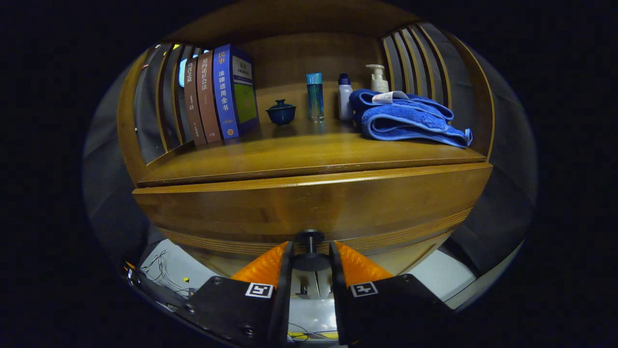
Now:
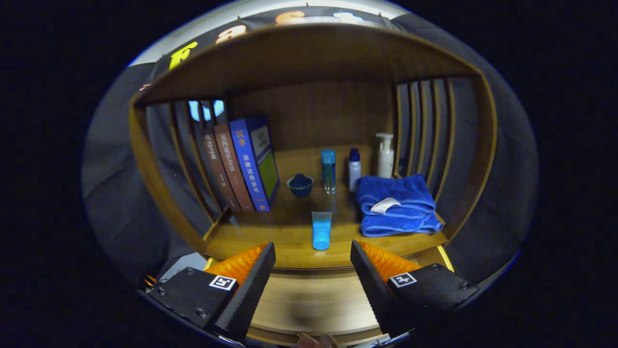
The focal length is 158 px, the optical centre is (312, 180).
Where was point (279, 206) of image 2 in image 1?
[252, 135]
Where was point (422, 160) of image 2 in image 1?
[420, 84]
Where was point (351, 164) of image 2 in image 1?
[341, 87]
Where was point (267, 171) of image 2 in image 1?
[244, 98]
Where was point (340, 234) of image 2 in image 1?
[331, 139]
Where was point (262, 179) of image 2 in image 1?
[236, 99]
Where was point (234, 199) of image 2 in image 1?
[199, 126]
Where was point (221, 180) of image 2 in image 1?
[190, 102]
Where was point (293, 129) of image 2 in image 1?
[278, 67]
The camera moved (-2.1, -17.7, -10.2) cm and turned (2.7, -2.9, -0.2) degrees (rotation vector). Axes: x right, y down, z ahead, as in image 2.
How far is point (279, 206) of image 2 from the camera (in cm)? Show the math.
In image 1: (252, 135)
Lens distortion: too large to triangulate
Depth ≈ 41.6 cm
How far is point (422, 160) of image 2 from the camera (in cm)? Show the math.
In image 1: (420, 84)
Lens distortion: too large to triangulate
Depth ≈ 32.7 cm
